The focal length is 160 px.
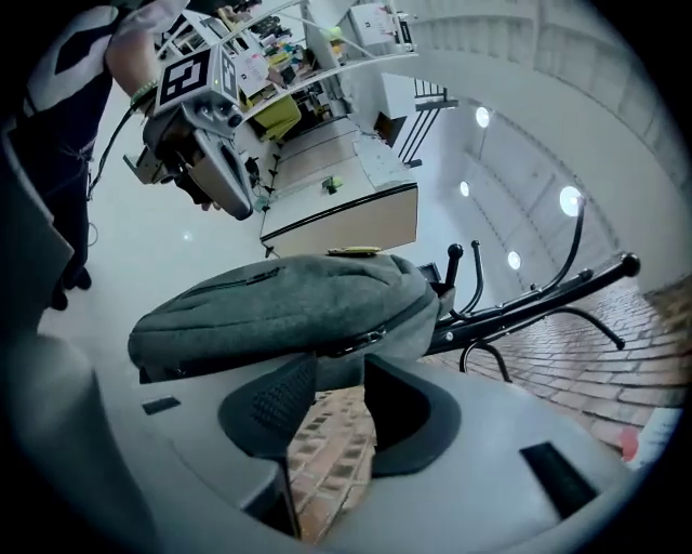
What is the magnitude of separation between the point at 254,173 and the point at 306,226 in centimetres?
122.9

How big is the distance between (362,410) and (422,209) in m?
5.30

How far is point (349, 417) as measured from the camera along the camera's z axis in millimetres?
503

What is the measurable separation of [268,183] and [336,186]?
4.175 feet

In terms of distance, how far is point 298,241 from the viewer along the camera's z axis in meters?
1.80

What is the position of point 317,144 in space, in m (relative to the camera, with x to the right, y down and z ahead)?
(-0.431, -2.188, 2.333)

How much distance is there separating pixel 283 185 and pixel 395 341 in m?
2.51

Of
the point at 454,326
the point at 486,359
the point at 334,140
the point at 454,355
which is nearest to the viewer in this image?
the point at 454,326

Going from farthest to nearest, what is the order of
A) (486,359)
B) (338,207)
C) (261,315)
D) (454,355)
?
(338,207), (454,355), (486,359), (261,315)

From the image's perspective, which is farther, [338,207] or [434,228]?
[434,228]

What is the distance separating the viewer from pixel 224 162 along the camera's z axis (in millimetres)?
125

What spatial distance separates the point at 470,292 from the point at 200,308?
4792 millimetres

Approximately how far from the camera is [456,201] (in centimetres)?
428.1

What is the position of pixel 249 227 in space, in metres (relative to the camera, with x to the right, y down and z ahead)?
(-1.025, -0.504, 1.620)

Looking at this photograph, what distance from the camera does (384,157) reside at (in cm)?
160.4

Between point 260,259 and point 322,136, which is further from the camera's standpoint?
point 322,136

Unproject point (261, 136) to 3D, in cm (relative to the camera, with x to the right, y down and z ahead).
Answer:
(-139.5, -233.9, 213.8)

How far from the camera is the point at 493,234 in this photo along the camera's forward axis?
3.63m

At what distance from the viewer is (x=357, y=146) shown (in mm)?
1895

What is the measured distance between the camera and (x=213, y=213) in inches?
46.80

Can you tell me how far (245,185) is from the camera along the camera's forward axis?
0.523 feet

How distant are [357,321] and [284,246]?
1.90 m
